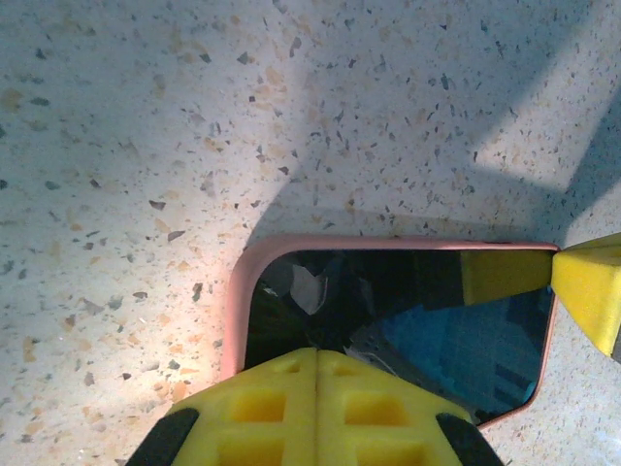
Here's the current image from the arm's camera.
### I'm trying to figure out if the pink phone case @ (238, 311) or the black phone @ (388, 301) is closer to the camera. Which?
pink phone case

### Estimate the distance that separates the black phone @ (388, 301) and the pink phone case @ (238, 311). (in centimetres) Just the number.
4.5

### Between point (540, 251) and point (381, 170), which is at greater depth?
point (540, 251)

